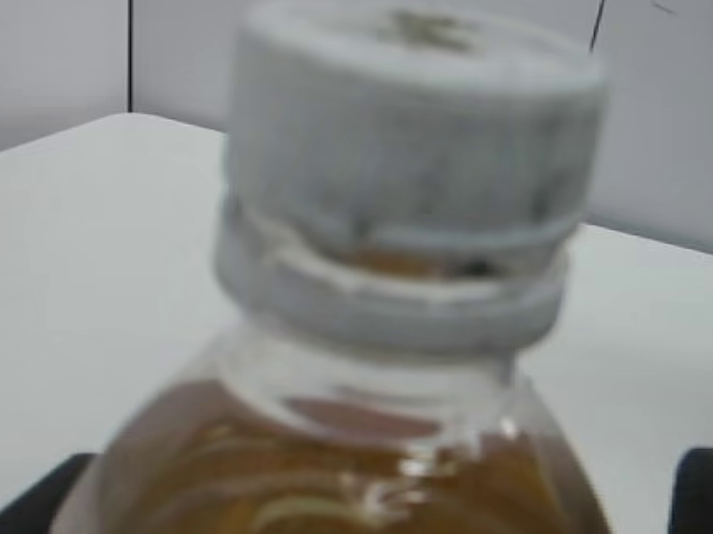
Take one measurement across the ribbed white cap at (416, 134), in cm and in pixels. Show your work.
True size ~ 28.8 cm
Edge pixels: (231, 112), (592, 155)
Size in the image = sqrt((592 - 231)**2 + (155 - 112)**2) = 364 px
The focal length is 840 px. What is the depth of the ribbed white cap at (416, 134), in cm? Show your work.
Depth = focal length * true size / size in the image = 840 * 28.8 / 364 = 66.5 cm
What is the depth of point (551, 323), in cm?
47.3
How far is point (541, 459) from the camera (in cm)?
36.8
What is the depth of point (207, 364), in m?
0.399
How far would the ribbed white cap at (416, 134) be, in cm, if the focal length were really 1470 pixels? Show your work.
Depth = focal length * true size / size in the image = 1470 * 28.8 / 364 = 116.3 cm
